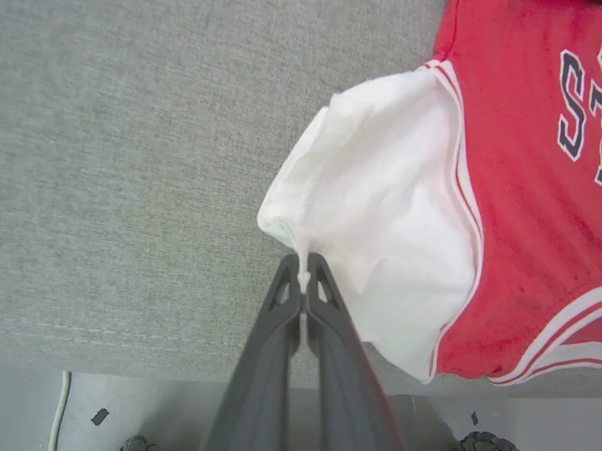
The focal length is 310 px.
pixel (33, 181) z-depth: 12 cm
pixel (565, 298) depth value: 18 cm
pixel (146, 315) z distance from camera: 14 cm
